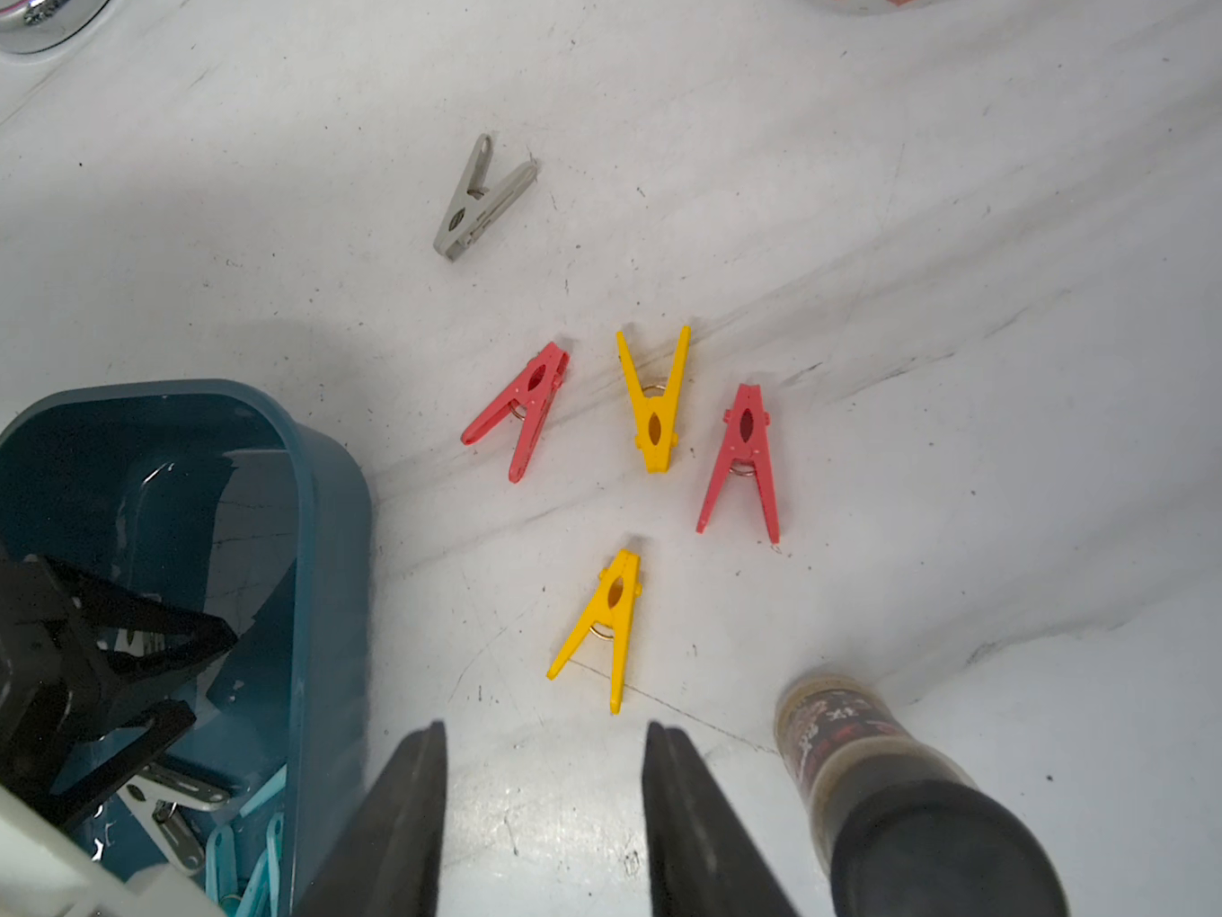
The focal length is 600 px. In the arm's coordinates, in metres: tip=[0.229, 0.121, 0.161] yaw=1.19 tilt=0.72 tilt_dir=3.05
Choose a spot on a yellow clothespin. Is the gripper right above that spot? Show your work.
Yellow clothespin: pixel (617, 584)
Spot straight below the gripper: (643, 643)
Error right in the picture ≈ -0.009 m
Error up in the picture ≈ 0.021 m
Picture right, in the arm's axes = (cos(yaw), sin(yaw)) = (cos(1.19), sin(1.19)) = (0.372, 0.928)
Picture up, in the arm's axes = (-sin(yaw), cos(yaw)) = (-0.928, 0.372)
Move = error right · picture right + error up · picture up = -0.009 · (0.372, 0.928) + 0.021 · (-0.928, 0.372) = (-0.023, -0.001) m
New position = tip + move = (0.229, 0.121) + (-0.023, -0.001) = (0.206, 0.120) m
Distance to move = √((-0.023)² + (-0.001)²) = 0.023 m
Lined up (within 0.02 m)? 0.023 ≥ 0.02, so no
